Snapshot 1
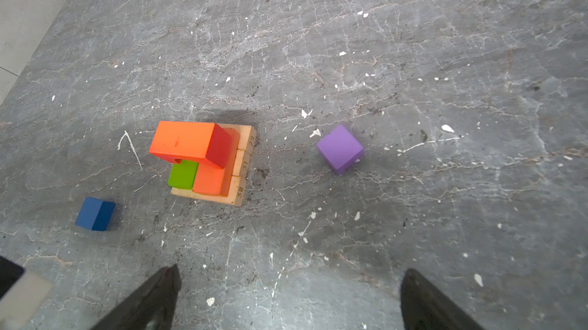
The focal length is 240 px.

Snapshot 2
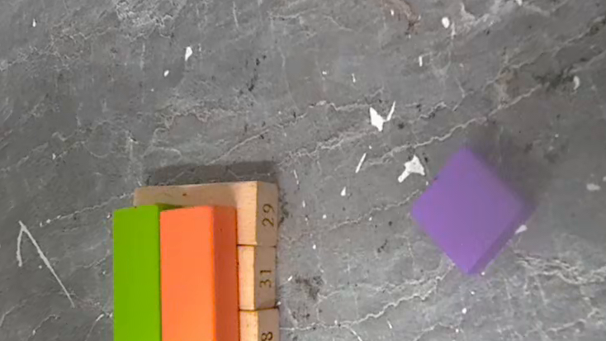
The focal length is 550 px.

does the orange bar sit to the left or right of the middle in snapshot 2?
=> left
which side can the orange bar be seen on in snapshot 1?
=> left
